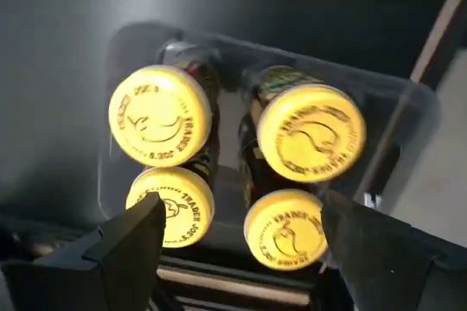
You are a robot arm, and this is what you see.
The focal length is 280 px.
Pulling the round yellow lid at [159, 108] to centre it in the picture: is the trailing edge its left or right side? Left
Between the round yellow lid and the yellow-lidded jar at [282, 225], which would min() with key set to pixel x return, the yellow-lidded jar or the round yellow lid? The round yellow lid
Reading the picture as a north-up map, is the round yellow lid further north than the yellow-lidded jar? Yes
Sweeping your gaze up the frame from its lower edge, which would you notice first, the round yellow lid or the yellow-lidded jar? The yellow-lidded jar
